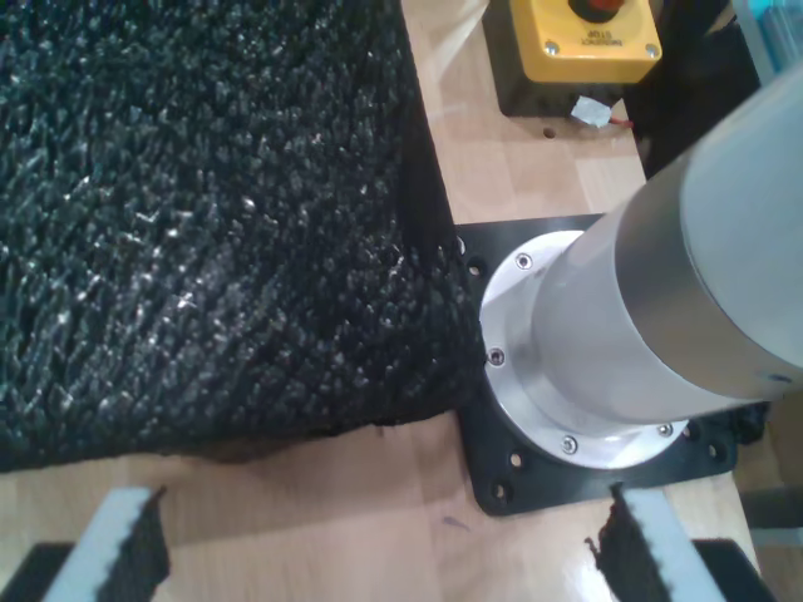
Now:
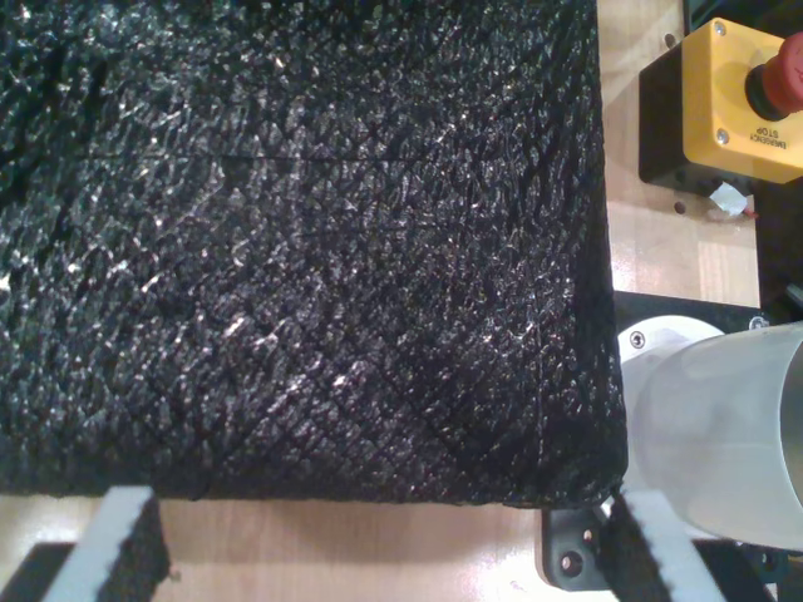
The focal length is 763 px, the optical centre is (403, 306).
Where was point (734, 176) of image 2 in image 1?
[585, 86]
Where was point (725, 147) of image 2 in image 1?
[558, 57]
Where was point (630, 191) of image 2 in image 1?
[495, 128]
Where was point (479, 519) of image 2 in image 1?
[401, 465]
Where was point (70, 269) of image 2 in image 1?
out of view
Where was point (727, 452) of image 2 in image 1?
[593, 332]
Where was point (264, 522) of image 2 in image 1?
[178, 507]
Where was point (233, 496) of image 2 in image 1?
[81, 458]
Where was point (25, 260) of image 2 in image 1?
out of view
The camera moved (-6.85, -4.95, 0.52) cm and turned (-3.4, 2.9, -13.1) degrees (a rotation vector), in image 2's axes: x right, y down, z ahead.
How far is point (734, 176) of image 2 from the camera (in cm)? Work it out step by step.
In image 1: (585, 86)
Lens distortion: small
With the camera's turn undone = (585, 86) rotated by (3.4, -2.9, 13.1) degrees = (598, 83)
Shift in x = 598 - 734 = -136 px
Pixels from centre = 598 - 403 = 195 px
Depth = (focal length * move right - pixels from centre * move ahead) / shift = (763 * (-6.85) - 195 * 0.52) / (-136) = (-5226.55 - 101.4) / (-136) = -5327.95 / (-136) = 39.2 cm
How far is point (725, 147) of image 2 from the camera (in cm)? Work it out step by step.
In image 1: (558, 57)
Lens distortion: small
With the camera's turn undone = (558, 57) rotated by (3.4, -2.9, 13.1) degrees = (579, 47)
Shift in x = 579 - 725 = -146 px
Pixels from centre = 579 - 403 = 176 px
Depth = (focal length * move right - pixels from centre * move ahead) / shift = (763 * (-6.85) - 176 * 0.52) / (-146) = (-5226.55 - 91.52) / (-146) = -5318.07 / (-146) = 36.4 cm
